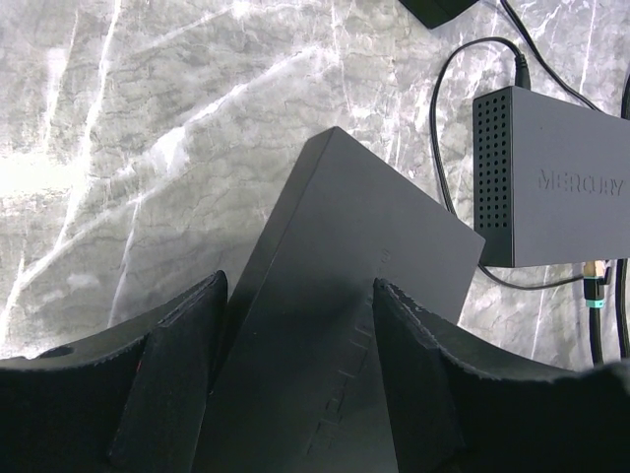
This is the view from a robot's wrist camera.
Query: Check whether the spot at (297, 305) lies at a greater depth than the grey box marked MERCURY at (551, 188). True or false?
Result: False.
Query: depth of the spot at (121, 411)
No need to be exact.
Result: 7 centimetres.
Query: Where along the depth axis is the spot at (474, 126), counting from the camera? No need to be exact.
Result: 23 centimetres.
